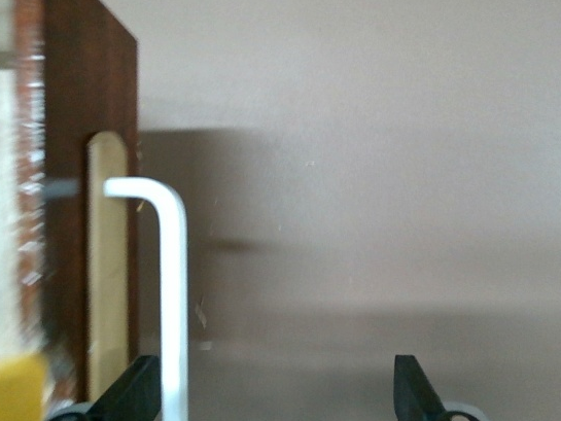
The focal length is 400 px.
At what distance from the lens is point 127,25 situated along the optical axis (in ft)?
1.111

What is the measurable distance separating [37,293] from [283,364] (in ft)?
0.721

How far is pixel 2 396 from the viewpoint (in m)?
0.142

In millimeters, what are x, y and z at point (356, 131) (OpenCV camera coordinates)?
(61, -63, 314)

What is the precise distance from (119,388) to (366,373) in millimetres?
230

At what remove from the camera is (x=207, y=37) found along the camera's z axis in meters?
0.330

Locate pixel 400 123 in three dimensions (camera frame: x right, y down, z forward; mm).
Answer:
(95, -69, 310)

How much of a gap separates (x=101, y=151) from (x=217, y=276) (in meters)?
0.175

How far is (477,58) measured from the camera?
304 mm

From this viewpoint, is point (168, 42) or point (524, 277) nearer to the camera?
point (524, 277)

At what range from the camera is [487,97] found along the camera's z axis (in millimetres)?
303

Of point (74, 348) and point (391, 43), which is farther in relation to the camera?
point (391, 43)

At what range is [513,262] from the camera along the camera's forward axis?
0.298 m

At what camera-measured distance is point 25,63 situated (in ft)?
0.459

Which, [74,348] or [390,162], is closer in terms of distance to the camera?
[74,348]

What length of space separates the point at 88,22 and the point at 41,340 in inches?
4.93

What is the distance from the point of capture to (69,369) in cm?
15.3

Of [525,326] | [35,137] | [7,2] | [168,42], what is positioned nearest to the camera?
[35,137]

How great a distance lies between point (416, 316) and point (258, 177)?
0.545 ft

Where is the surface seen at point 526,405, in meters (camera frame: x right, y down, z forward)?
(0.190, 0.151, 0.294)

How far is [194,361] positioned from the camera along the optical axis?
12.85 inches

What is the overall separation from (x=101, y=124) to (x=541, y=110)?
308 mm

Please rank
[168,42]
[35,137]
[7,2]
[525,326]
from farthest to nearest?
[168,42]
[525,326]
[7,2]
[35,137]
